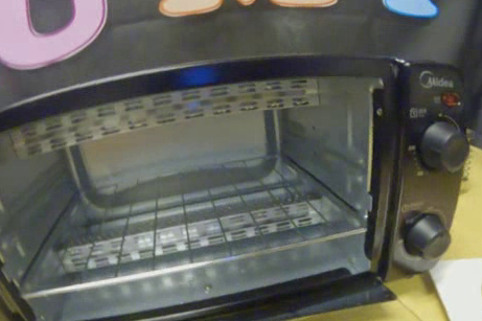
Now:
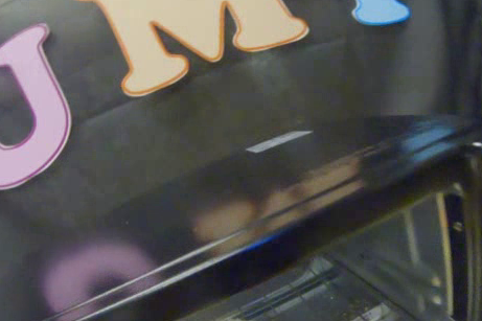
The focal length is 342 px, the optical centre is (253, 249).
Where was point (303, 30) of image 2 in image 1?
[332, 0]
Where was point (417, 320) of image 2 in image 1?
[344, 203]
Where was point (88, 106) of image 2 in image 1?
[124, 14]
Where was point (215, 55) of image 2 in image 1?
[248, 0]
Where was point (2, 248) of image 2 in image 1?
hidden
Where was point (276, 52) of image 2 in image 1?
[301, 11]
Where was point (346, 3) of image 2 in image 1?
out of view
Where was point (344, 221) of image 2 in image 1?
[293, 66]
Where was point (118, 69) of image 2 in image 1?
out of view
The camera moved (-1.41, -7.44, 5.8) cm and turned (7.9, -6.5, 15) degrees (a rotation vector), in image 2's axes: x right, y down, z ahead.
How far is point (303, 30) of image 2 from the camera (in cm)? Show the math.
Same point in image 1: (332, 0)
Lens distortion: too large to triangulate
Depth ≈ 48.5 cm
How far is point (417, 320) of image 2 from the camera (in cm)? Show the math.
Same point in image 1: (344, 203)
Lens distortion: too large to triangulate
Depth ≈ 19.6 cm
